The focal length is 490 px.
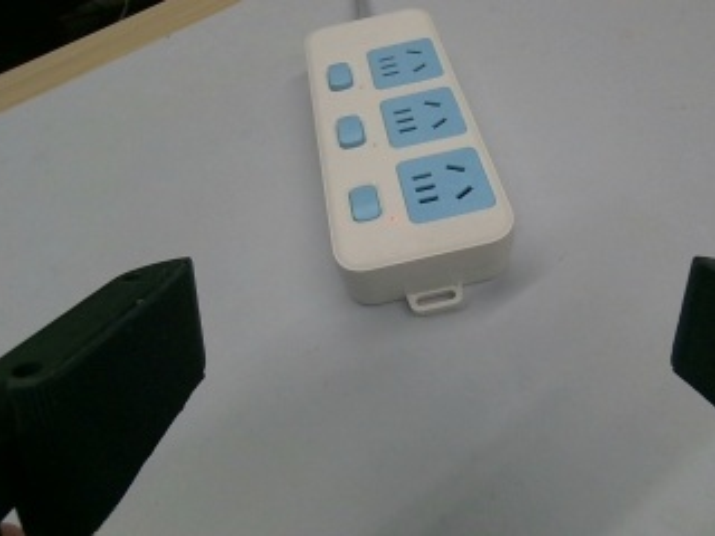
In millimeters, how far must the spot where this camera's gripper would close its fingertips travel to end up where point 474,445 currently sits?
78

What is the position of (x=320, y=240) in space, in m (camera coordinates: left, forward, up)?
(0.016, 0.227, 0.013)

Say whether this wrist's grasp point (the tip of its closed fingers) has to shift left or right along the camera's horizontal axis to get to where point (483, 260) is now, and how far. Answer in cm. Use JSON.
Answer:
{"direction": "right", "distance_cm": 2.8}

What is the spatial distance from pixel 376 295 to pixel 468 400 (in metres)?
0.054

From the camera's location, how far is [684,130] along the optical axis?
21.9cm

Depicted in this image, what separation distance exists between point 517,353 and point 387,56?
16.0 cm

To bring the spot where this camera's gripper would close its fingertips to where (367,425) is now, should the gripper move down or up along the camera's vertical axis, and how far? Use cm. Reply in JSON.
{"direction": "down", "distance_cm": 5.0}

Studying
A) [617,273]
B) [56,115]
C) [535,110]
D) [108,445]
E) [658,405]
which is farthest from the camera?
[56,115]

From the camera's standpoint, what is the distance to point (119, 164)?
286 mm

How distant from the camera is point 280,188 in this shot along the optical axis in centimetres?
25.0

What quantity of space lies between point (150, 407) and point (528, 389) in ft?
0.438

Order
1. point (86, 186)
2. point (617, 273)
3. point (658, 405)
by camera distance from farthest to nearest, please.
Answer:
point (86, 186)
point (617, 273)
point (658, 405)

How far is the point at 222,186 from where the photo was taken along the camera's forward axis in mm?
260

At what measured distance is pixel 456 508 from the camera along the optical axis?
0.156 metres

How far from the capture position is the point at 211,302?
8.69 inches

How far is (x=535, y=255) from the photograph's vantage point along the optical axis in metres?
0.200

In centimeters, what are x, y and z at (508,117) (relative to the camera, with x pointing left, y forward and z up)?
(-7.9, 24.6, 7.9)

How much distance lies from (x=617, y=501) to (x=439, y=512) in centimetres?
5.7

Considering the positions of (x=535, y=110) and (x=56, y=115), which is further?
(x=56, y=115)

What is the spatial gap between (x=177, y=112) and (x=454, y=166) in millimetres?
189

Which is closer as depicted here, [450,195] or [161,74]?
[450,195]

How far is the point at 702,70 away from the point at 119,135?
1.079 ft

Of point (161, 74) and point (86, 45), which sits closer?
point (161, 74)

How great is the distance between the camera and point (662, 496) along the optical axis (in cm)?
14.4

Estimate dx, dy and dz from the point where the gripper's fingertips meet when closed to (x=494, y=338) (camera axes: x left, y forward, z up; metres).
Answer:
(-0.033, 0.072, -0.020)

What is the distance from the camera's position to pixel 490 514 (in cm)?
15.3

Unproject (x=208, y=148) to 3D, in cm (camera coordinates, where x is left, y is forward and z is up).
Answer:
(8.2, 27.8, 6.6)
